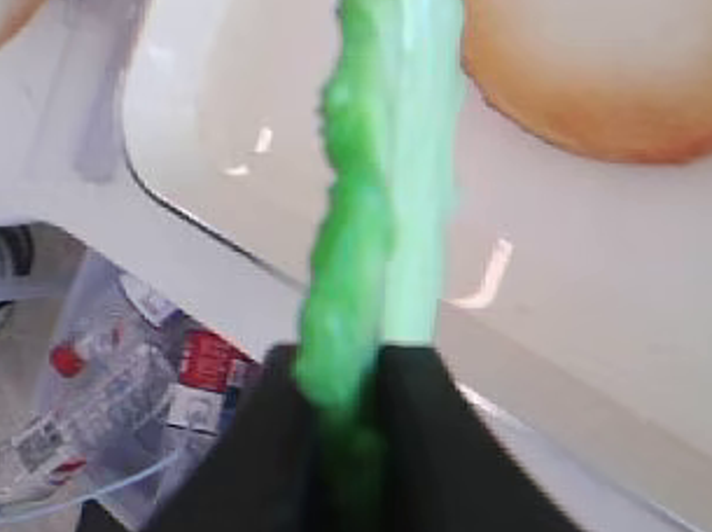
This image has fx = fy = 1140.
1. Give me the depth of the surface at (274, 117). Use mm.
337 millimeters
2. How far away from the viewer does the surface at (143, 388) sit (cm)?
112.7 centimeters
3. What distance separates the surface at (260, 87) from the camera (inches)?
13.4 inches
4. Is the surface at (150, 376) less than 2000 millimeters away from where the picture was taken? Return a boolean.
True
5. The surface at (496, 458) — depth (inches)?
3.7 inches
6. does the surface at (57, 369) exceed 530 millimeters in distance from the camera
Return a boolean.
True
